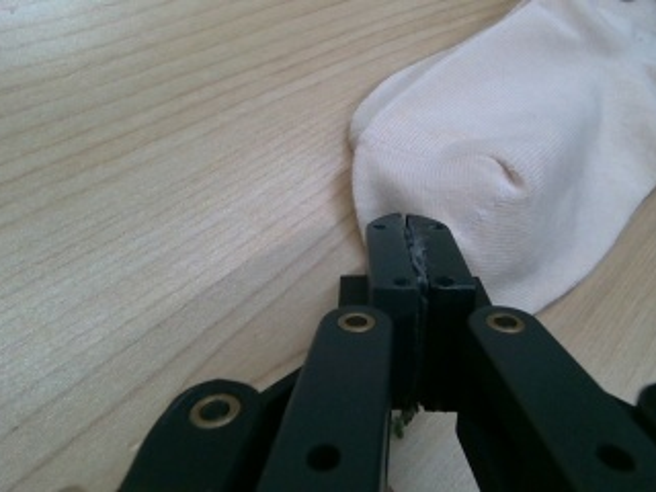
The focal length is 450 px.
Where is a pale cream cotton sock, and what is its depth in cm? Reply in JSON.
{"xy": [519, 138], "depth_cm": 11.0}
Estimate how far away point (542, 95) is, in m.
0.141
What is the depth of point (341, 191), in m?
0.114
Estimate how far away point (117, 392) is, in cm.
8.3
